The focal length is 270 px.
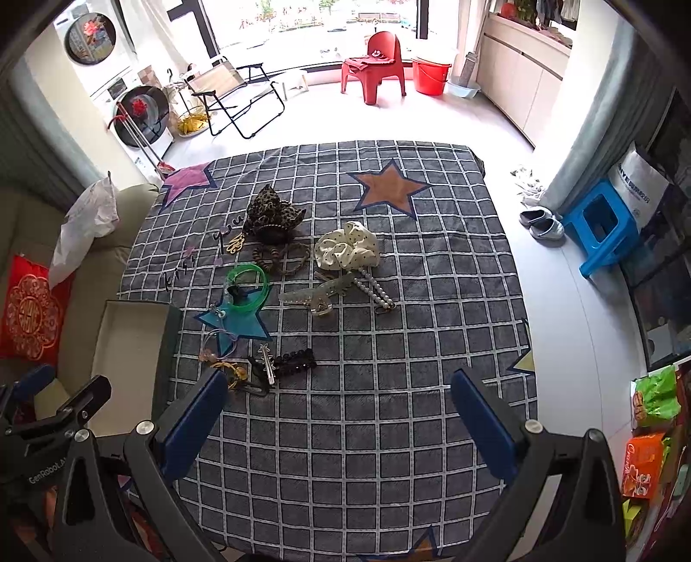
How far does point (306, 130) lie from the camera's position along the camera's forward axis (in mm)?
1469

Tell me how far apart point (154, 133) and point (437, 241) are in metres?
2.14

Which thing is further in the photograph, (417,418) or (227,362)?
(227,362)

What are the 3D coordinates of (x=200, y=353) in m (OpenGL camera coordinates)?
(-0.212, -0.089, -0.363)

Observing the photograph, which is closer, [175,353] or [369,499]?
[369,499]

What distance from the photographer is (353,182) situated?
0.47 metres

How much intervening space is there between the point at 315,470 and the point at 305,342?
176 mm

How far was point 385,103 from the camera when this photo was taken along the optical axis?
1.56 metres

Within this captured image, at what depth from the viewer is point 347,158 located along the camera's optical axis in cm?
49.9

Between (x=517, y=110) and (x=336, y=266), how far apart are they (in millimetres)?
2007

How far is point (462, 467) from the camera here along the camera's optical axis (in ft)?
0.87

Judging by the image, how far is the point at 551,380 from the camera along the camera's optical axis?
766 mm

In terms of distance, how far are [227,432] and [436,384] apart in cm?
29.3

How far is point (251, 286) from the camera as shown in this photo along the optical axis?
0.40 metres

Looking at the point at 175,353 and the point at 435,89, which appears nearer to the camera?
the point at 175,353

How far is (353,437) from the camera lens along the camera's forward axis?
0.30 meters

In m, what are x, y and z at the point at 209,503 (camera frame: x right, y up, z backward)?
(-0.191, -0.308, -0.267)

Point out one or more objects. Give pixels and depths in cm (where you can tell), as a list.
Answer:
- blue stool (600,235)
- scrunchie (345,250): 35.3 cm
